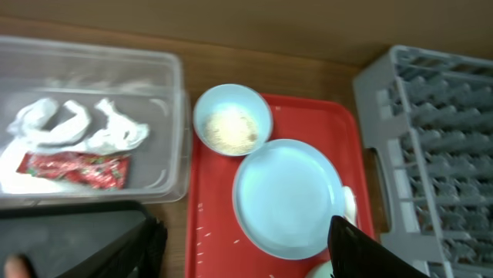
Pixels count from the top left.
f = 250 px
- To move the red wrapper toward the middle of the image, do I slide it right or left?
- Right
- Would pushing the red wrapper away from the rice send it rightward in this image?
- No
